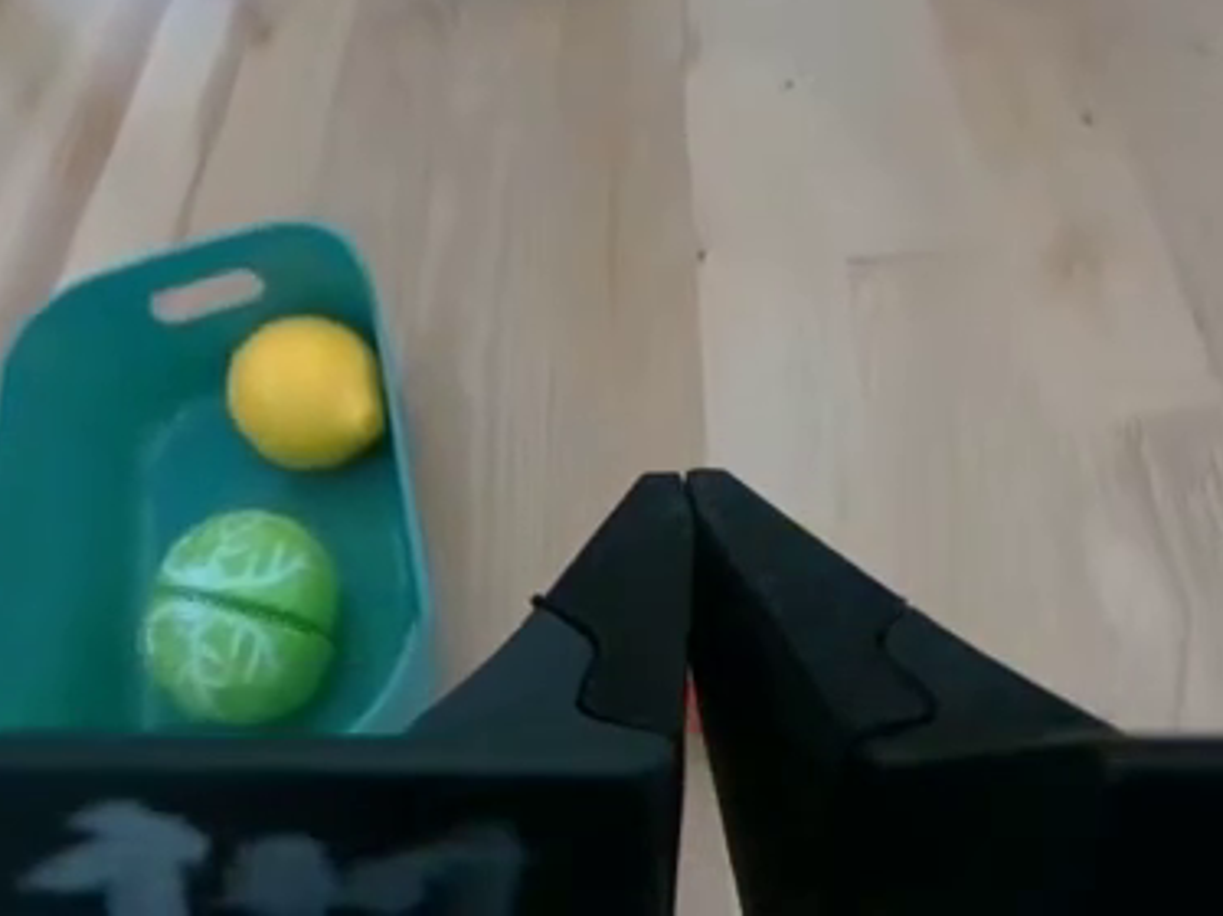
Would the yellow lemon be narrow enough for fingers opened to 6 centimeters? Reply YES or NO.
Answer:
YES
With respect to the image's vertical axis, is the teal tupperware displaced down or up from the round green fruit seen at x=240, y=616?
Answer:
up
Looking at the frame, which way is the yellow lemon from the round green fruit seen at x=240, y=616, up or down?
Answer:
up
